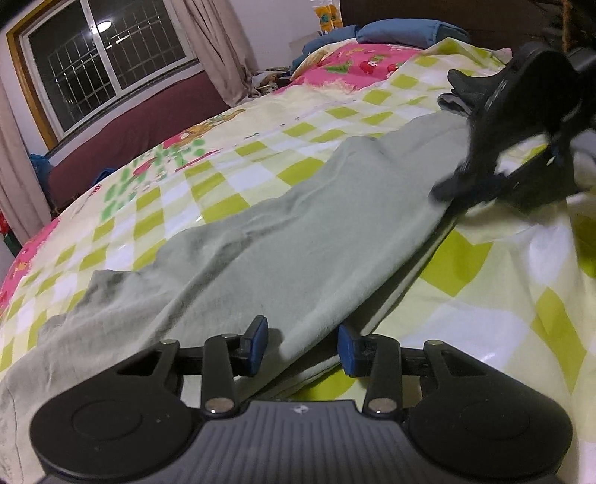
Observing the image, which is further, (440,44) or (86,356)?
(440,44)

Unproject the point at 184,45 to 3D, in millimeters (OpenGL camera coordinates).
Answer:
(-934, 1725, -1607)

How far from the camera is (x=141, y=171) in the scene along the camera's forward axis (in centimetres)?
71.1

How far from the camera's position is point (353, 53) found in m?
0.726

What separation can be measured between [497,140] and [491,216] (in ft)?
0.271

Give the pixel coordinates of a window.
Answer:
(104, 71)

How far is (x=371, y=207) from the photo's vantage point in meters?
0.210

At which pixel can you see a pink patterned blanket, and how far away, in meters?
[353, 63], 0.705 meters

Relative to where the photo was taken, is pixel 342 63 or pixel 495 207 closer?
pixel 495 207

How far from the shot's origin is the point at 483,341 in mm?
120

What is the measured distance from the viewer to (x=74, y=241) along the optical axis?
1.487 ft

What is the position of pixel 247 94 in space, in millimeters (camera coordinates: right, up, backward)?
(-402, 1237, -1806)

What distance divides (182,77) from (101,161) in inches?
34.39

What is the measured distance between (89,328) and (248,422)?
0.176m

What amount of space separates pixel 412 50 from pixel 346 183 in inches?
27.74

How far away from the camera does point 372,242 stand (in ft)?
0.614

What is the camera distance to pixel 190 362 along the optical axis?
92 millimetres

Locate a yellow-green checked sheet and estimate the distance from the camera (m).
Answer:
[484, 290], 0.142 m

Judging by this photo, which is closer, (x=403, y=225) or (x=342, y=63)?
(x=403, y=225)

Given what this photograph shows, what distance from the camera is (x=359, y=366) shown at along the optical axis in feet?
0.335
